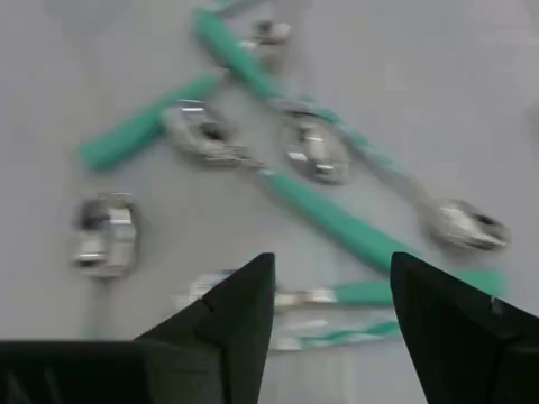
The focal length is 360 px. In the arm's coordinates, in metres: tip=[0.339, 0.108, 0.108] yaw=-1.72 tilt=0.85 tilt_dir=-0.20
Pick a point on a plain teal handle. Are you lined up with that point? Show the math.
Plain teal handle: at (107, 150)
Spot straight below the gripper: (304, 327)
Offset right in the picture: about -0.130 m
Offset up in the picture: about 0.107 m
Picture right, in the arm's axes = (cos(yaw), sin(yaw)) = (cos(-1.72), sin(-1.72)) = (-0.149, -0.989)
Picture up, in the arm's axes = (-sin(yaw), cos(yaw)) = (0.989, -0.149)
Move = offset right * picture right + offset up * picture up = -0.130 * (-0.149, -0.989) + 0.107 * (0.989, -0.149) = (0.125, 0.113) m
Target = tip + move = (0.339, 0.108) + (0.125, 0.113) = (0.464, 0.221) m
Length of the move = sqrt(0.125^2 + 0.113^2) = 0.169 m
Lined up (within 0.02 m)? 0.169 >= 0.02, so no
